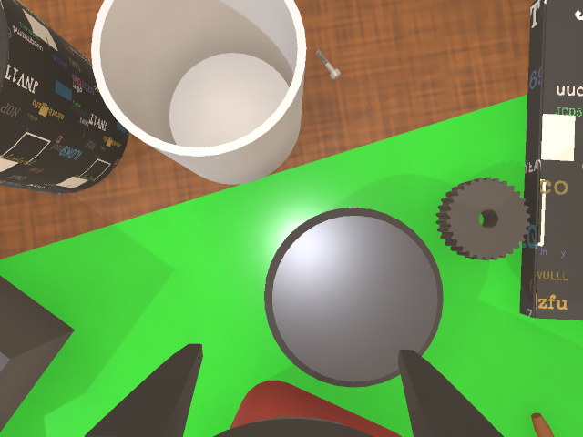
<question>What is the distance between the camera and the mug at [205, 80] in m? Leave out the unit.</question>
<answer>0.238</answer>
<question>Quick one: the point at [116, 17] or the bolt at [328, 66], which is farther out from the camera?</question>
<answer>bolt at [328, 66]</answer>
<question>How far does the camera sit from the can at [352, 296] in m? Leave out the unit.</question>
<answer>0.203</answer>
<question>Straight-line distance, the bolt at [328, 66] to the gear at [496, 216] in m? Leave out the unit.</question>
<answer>0.119</answer>
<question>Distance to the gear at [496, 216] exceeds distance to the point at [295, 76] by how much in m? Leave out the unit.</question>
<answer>0.073</answer>
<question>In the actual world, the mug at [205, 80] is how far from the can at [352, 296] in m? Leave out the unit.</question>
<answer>0.139</answer>
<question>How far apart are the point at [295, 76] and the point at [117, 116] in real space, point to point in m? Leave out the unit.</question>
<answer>0.063</answer>
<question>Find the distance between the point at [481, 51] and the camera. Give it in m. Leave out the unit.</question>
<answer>0.242</answer>
